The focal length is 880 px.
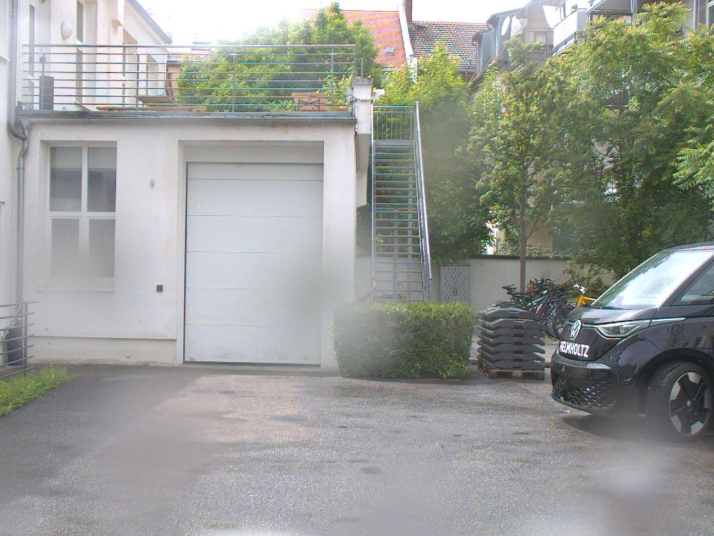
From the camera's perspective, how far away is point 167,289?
1469 cm

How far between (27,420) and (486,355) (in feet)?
24.7

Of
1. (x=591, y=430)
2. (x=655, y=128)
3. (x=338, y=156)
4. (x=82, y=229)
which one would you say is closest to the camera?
(x=591, y=430)

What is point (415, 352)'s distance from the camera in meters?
12.6

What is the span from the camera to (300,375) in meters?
12.8

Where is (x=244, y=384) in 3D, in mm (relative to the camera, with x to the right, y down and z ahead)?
(-1479, 1461, 11607)

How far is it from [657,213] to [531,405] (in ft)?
40.7

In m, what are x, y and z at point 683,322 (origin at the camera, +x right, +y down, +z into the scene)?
(3.09, 0.49, 8.55)

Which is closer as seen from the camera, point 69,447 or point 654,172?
point 69,447

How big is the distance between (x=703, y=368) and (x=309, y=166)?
329 inches

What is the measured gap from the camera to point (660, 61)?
21018mm

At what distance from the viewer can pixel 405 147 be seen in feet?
74.5

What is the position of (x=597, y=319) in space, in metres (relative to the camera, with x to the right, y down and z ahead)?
(2.46, 0.50, 9.18)

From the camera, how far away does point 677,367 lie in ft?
27.9

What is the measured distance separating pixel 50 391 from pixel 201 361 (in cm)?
508

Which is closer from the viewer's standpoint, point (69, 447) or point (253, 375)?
point (69, 447)

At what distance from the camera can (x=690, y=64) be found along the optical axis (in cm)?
2214

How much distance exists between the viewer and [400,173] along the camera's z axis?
71.4 feet

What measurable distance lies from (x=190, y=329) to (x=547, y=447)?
8849mm

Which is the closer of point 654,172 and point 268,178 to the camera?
point 268,178

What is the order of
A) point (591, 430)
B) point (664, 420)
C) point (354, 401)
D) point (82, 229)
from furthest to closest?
point (82, 229) → point (354, 401) → point (591, 430) → point (664, 420)

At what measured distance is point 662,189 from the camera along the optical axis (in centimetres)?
2290

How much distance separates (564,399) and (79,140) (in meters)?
9.36
